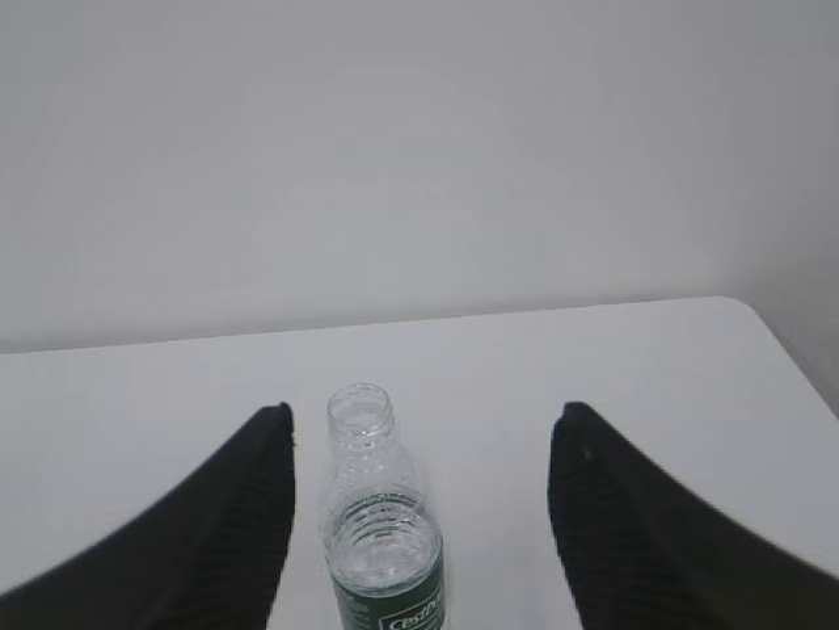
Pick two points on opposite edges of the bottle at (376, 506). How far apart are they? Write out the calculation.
Actual size: about 4.9 cm
Endpoints: (328, 506), (429, 506)
Size in pixels = 429 - 328 = 101 px
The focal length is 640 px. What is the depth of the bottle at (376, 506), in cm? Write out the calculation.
Distance from the camera = focal length * actual size / size in pixels = 640 * 4.9 / 101 = 31.0 cm
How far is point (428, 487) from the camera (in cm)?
45.1
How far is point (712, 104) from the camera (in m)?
0.511
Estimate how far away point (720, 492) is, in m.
0.422
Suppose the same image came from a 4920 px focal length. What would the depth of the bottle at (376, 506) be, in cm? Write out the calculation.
Distance from the camera = focal length * actual size / size in pixels = 4920 * 4.9 / 101 = 238.7 cm
